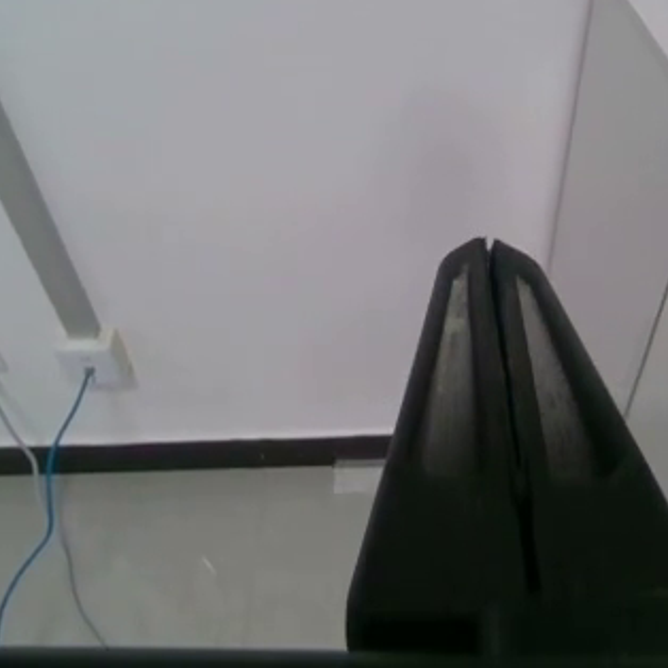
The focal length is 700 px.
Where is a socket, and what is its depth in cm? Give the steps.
Position in the image: (81, 352)
Endpoints: (67, 372), (126, 355)
Size in pixels = sqrt((126 - 67)^2 + (372 - 355)^2) = 61 px
True size ≈ 6.6 cm
Depth = focal length * true size / size in pixels = 700 * 6.6 / 61 = 75.7 cm
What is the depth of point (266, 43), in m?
0.525
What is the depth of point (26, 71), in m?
0.526
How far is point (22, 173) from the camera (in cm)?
57.8
